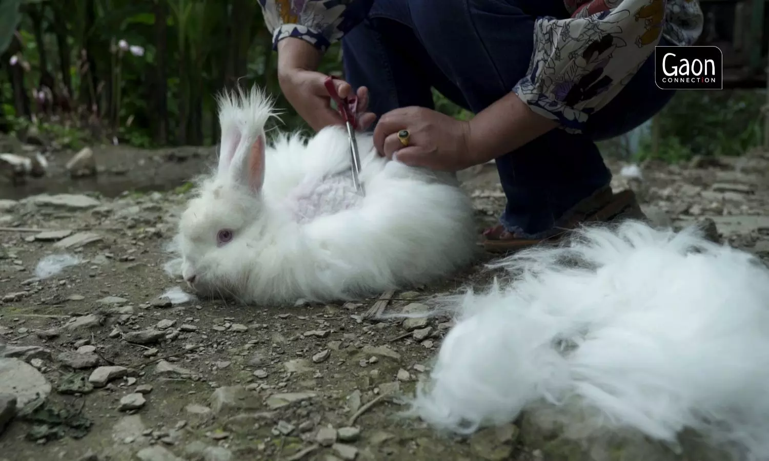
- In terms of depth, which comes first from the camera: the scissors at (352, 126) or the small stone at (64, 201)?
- The scissors.
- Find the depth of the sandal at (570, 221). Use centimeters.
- 123.5 cm.
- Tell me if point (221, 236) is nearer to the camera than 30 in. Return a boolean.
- False
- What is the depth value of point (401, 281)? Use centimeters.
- 111.9 cm.
